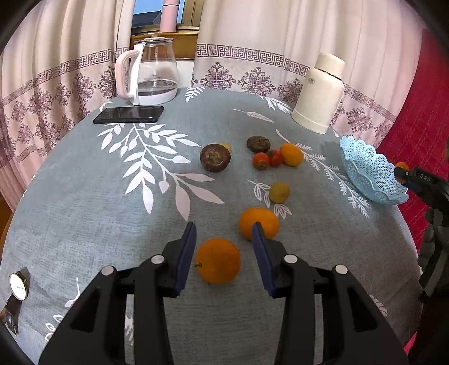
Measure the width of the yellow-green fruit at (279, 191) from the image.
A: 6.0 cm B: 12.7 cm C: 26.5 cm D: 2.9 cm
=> D: 2.9 cm
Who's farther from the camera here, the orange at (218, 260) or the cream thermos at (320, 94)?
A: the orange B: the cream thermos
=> B: the cream thermos
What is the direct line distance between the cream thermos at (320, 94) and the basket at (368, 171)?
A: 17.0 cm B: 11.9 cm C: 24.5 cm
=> C: 24.5 cm
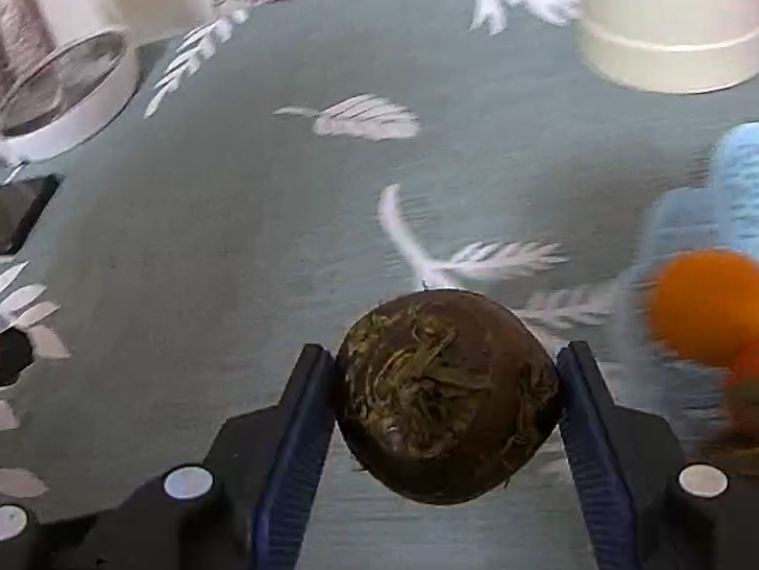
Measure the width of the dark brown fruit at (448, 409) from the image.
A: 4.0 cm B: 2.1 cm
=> A: 4.0 cm
